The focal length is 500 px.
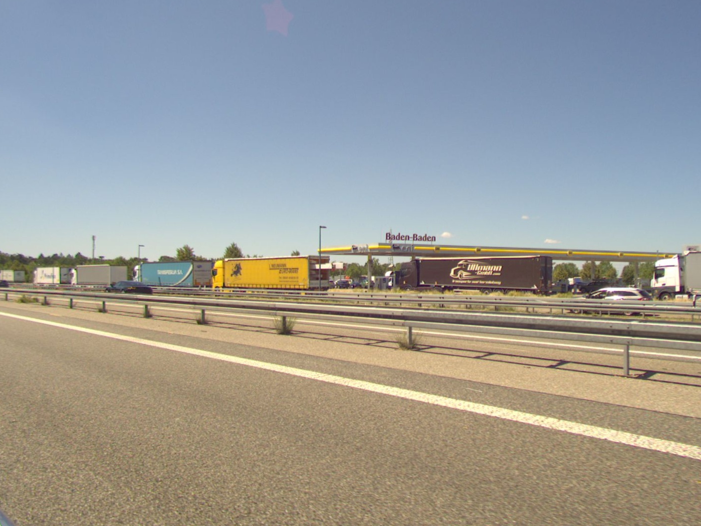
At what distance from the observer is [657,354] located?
892cm

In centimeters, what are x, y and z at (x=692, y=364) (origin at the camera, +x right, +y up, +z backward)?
(547, -158, -757)

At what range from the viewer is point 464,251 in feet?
198

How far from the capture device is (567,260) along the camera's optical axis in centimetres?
7075

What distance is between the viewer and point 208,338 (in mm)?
11640

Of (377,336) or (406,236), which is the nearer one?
(377,336)

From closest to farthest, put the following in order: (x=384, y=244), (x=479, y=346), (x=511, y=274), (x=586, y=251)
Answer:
(x=479, y=346)
(x=511, y=274)
(x=384, y=244)
(x=586, y=251)

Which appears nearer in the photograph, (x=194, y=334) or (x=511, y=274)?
(x=194, y=334)

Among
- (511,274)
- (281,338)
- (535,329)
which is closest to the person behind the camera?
(535,329)

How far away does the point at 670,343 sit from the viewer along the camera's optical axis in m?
6.10

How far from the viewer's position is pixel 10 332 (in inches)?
550

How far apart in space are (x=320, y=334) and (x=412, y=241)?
47444 mm

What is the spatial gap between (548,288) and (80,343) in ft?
133

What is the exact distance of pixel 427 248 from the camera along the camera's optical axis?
59150 mm

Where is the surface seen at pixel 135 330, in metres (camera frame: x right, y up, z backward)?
(-5.65, -1.74, -13.69)

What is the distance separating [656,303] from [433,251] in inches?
1472

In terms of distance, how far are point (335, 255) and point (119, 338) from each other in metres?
50.7

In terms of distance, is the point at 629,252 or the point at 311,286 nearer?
the point at 311,286

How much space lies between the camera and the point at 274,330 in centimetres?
1364

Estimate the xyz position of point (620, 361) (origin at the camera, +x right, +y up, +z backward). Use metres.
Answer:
(4.48, -1.59, -7.96)

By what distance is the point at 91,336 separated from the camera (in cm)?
1253

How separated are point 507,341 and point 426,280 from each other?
4110cm

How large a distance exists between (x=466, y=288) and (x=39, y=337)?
131 feet
